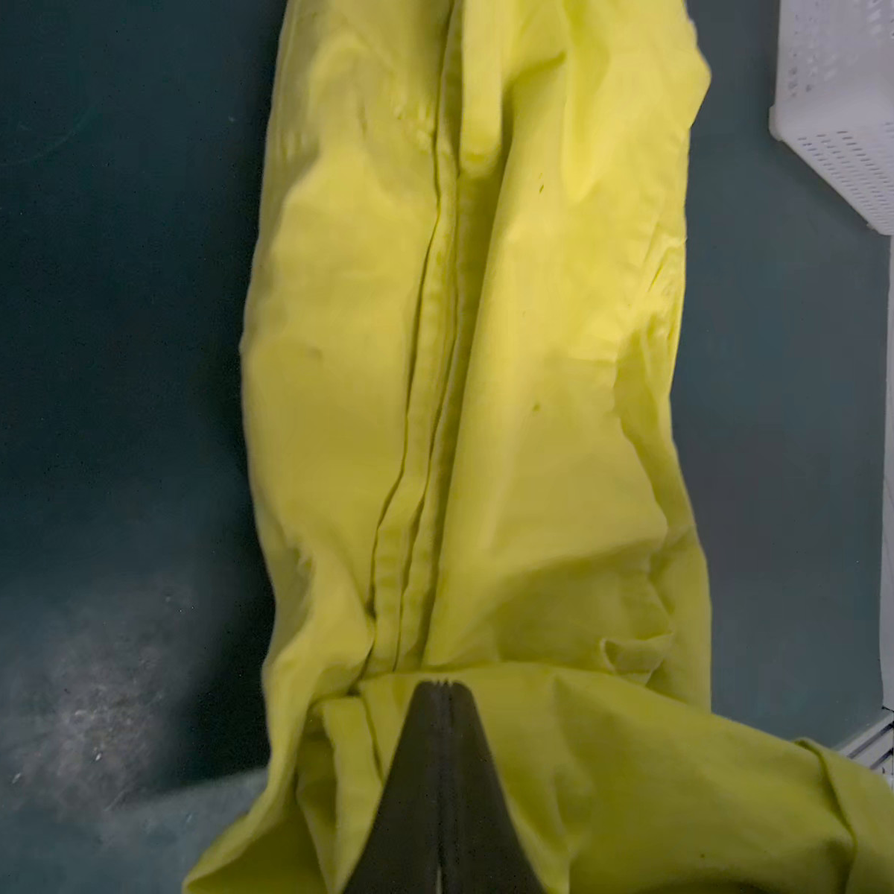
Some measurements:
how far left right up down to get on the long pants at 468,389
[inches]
Right by 0.4 in and up by 0.8 in.
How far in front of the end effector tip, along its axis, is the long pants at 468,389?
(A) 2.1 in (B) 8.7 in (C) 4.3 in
(C) 4.3 in
